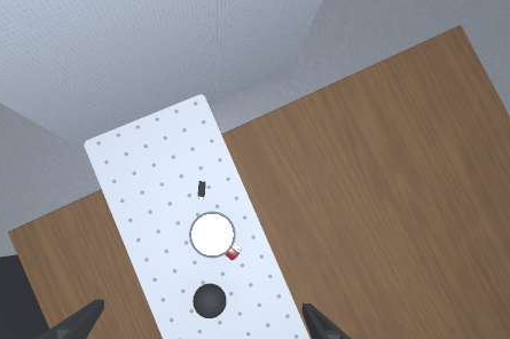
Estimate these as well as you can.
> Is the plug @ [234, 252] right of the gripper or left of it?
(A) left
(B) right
(B) right
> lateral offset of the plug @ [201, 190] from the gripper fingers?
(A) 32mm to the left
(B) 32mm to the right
(A) 32mm to the left
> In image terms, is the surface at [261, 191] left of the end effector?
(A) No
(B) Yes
(A) No
